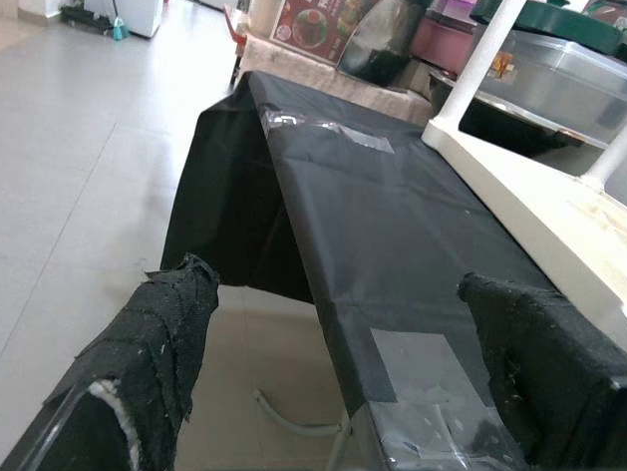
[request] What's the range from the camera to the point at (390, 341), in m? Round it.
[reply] Around 0.23 metres.
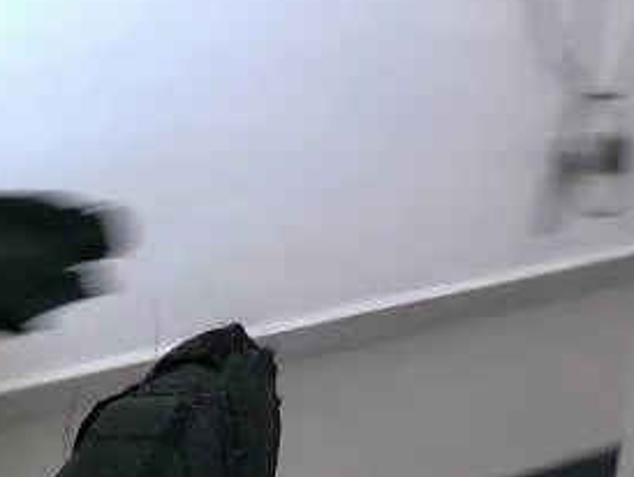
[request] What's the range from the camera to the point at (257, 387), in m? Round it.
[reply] Around 0.11 metres.
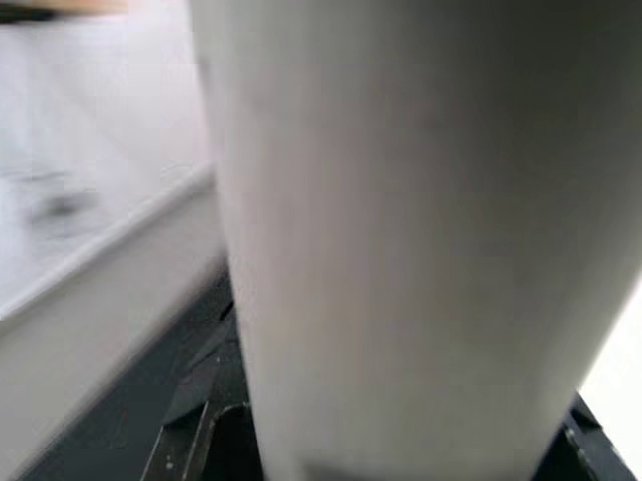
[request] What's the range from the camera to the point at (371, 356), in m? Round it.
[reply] Around 0.05 metres.
